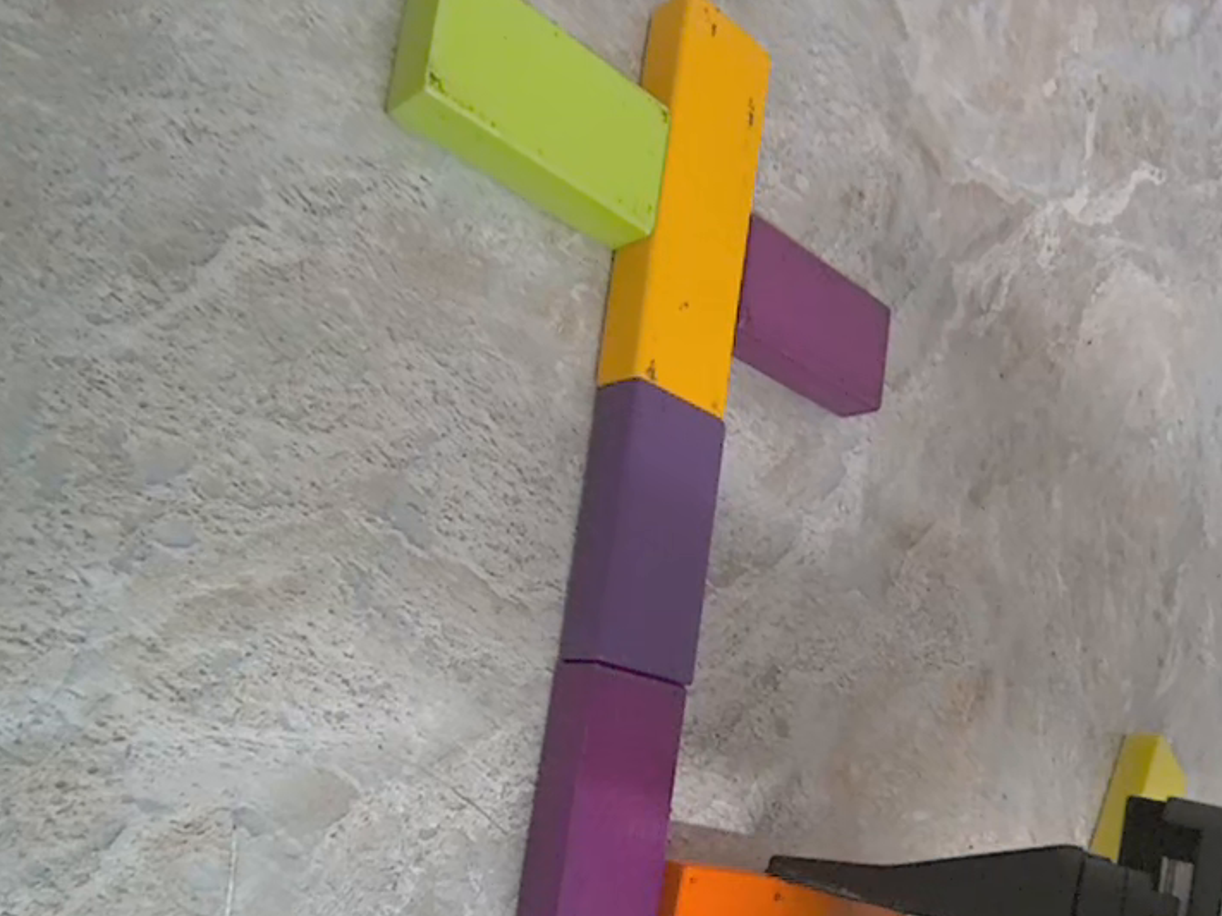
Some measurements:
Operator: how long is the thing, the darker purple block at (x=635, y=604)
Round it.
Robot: Around 6 cm.
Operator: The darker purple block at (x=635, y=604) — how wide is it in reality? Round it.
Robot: Around 3 cm.
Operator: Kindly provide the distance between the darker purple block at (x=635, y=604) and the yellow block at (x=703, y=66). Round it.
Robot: Around 12 cm.
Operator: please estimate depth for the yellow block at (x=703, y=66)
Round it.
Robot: Around 27 cm.
